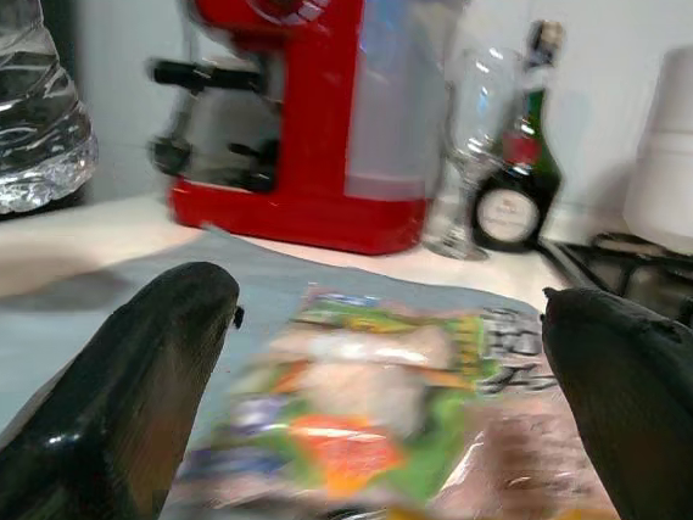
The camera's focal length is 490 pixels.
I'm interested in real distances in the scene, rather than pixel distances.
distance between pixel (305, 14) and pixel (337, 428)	37.7 cm.
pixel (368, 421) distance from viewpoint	15.6 cm.
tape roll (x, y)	Not in this picture.
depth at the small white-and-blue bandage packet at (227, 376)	Can't see any small white-and-blue bandage packet.
